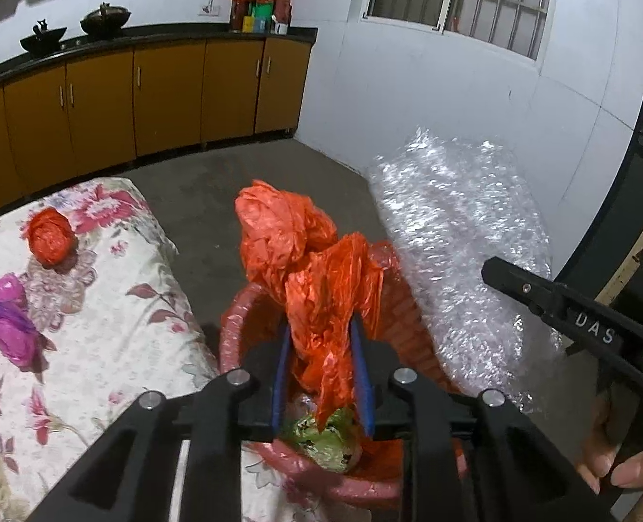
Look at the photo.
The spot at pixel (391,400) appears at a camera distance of 7 cm.
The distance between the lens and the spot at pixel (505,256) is 16 cm.
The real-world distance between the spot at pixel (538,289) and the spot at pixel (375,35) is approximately 172 cm.
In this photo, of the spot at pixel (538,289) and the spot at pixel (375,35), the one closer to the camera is the spot at pixel (538,289).
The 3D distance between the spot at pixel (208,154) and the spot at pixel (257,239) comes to 178 cm.
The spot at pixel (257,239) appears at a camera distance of 11 cm.
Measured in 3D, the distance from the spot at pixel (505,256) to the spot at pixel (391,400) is 14 cm.
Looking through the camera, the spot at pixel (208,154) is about 163 cm away.
